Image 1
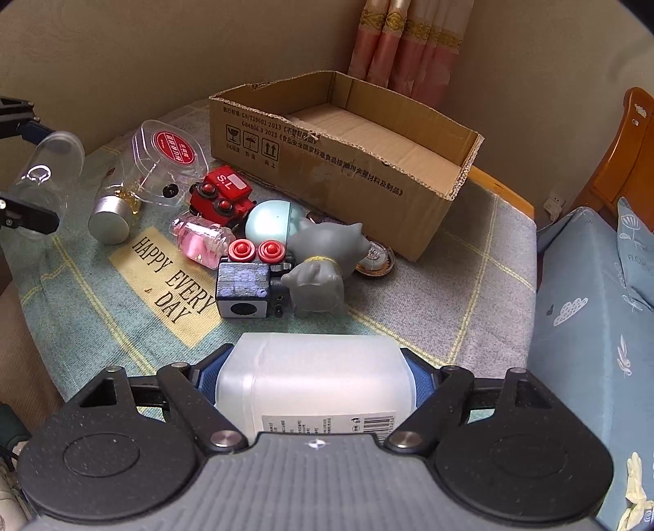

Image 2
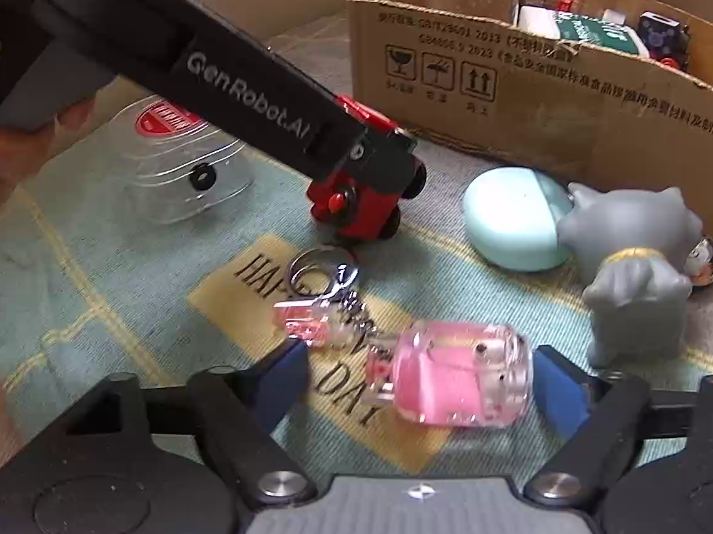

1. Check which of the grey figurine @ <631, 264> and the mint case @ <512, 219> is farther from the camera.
the mint case
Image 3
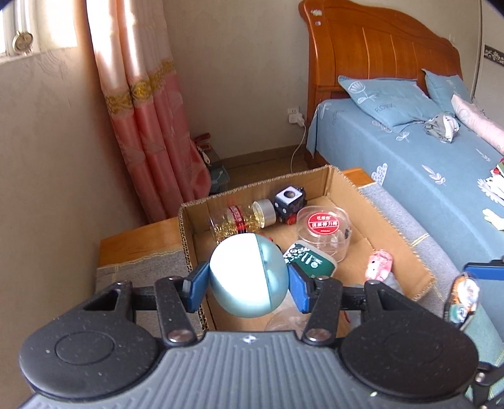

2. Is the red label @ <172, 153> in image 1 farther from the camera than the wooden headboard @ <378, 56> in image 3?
nope
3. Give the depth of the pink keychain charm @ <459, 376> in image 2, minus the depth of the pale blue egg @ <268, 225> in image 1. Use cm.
-11.0cm
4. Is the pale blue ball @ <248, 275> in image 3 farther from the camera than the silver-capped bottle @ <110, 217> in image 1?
nope
